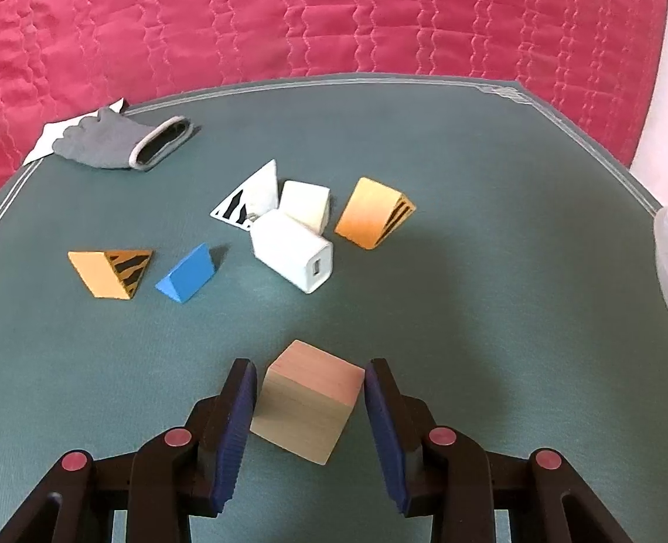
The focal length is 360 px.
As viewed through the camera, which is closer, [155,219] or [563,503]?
[563,503]

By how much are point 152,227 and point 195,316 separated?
0.317 feet

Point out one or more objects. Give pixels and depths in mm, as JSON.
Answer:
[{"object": "white charger", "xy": [292, 258], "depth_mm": 186}, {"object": "grey glove", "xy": [118, 141], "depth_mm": 310}, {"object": "cream block", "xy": [306, 205], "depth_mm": 225}, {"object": "green mat", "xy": [458, 226], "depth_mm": 246}, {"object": "striped white wedge", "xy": [250, 197], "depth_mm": 218}, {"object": "blue wedge", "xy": [187, 274], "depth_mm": 189}]

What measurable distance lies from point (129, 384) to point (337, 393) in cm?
12.0

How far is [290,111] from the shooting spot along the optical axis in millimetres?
377

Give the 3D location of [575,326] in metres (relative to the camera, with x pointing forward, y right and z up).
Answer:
(0.186, 0.149, -0.034)

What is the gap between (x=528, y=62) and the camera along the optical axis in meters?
0.502

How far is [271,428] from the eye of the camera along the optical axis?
116 mm

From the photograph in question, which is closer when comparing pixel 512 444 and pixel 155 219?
pixel 512 444

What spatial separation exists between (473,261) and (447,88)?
1.157 ft

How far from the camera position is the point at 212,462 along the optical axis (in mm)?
68

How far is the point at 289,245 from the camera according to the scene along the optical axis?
0.188 m

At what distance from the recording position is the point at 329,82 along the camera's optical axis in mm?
447

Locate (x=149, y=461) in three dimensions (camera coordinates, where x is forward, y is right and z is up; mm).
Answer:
(64, -40, -42)

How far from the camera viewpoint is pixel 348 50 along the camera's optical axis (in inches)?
18.12

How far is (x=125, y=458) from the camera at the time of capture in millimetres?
69

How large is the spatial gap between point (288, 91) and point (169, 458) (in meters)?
0.452
